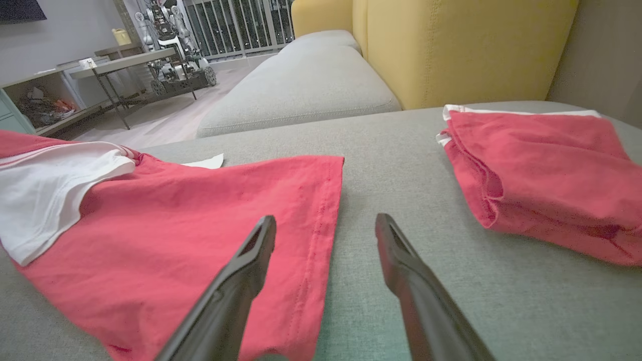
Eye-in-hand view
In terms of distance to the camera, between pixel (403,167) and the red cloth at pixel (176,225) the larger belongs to pixel (403,167).
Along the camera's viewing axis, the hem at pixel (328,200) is 225 mm out.
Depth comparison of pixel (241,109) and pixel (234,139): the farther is pixel (241,109).
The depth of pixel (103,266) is 192 mm.
